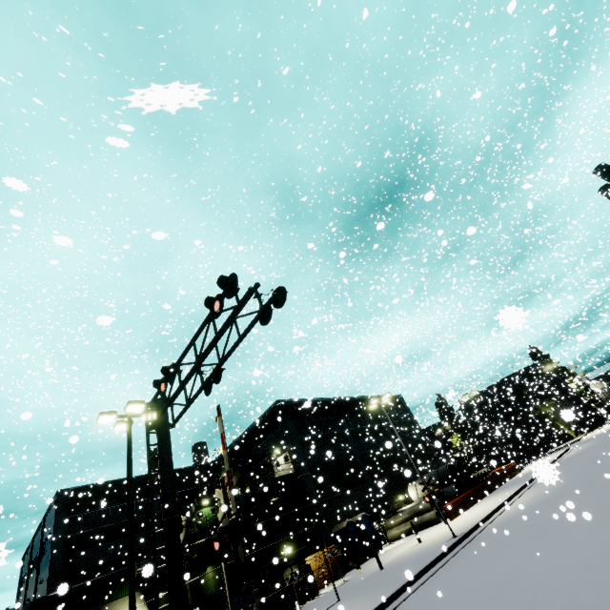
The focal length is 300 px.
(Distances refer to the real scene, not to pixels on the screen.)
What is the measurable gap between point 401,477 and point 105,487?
107 ft

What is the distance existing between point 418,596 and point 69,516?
33.7 meters

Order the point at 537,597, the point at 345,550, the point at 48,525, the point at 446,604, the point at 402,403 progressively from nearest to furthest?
the point at 537,597
the point at 446,604
the point at 345,550
the point at 48,525
the point at 402,403

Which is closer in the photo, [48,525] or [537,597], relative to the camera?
[537,597]

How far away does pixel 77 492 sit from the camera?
3048 cm

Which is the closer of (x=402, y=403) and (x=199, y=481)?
(x=199, y=481)

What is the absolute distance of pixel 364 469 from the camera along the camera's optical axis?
3312 cm

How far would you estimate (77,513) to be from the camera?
29.5 m

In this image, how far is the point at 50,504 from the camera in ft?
103

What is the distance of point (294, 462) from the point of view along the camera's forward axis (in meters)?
29.1

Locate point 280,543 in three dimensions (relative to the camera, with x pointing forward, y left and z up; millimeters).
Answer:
(23141, 1844, -18115)

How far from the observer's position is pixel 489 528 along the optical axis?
15664mm

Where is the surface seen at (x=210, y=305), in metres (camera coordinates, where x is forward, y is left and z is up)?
(8.45, 2.63, -0.01)

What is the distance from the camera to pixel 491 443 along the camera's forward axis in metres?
55.5

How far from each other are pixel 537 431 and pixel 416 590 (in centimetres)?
4993

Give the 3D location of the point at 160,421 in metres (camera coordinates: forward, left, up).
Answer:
(11.80, 5.59, -4.52)

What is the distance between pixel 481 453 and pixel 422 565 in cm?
5316

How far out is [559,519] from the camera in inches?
452

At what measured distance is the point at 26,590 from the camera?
34375 mm

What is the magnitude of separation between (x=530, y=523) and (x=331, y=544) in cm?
1783

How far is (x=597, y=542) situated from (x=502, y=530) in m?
7.42

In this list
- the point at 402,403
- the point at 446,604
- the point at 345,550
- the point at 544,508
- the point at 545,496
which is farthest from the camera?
the point at 402,403

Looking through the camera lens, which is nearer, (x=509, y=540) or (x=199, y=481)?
(x=509, y=540)
